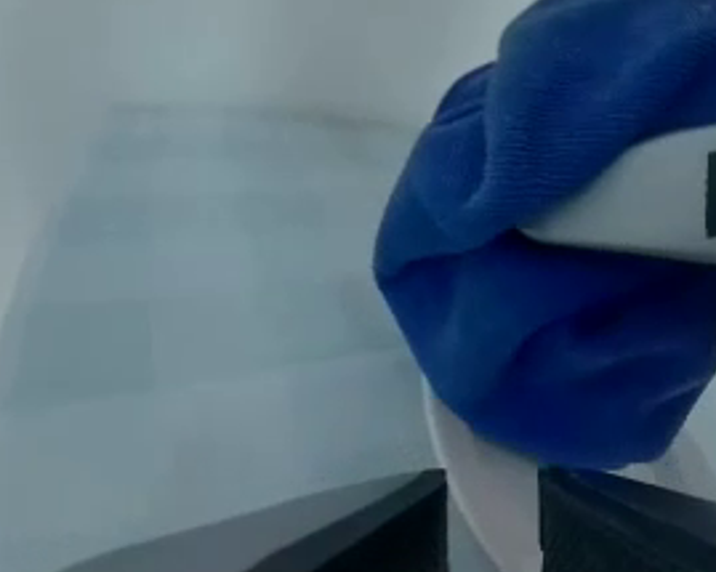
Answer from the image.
Camera distance of the surface at [208, 49]? Answer: 39.1 cm
Find the distance between the surface at [163, 57] and the camera. Answer: 38.5 cm
9.1 cm — is the surface at [163, 309] closer than that to the camera? Answer: Nope
Need the closer of the surface at [219, 280] and the surface at [312, 243] to the camera. Answer: The surface at [219, 280]
Where along the depth axis is the surface at [184, 357], counting from the camera? Answer: 18.3 cm
How far into the scene is the surface at [608, 22], counting from the camera? Answer: 8.8 cm
Checking: how far is the surface at [608, 22] from the surface at [184, 357]? Answer: 20.5 cm
